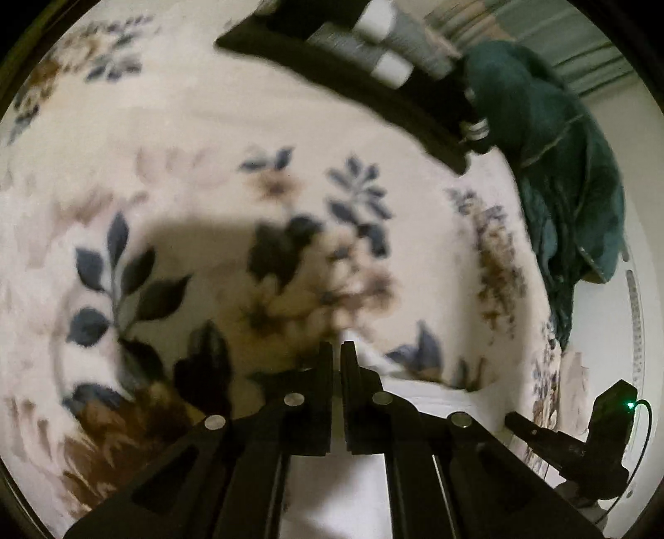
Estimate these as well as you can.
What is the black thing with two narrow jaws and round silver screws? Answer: a gripper
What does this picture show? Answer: A black gripper is over a white cloth on a cream floral-printed fabric, with a dark green cloth and a black and grey striped item farther back.
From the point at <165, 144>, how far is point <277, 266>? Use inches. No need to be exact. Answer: My estimate is 5 inches.
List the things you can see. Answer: floral fabric, white cloth, dark green cloth, black and grey striped item, black gripper, black device with green light
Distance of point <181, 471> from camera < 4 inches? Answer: yes
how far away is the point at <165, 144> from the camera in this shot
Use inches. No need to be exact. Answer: 5 inches from the camera.
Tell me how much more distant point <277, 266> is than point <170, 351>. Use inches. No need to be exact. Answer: Just about 2 inches.
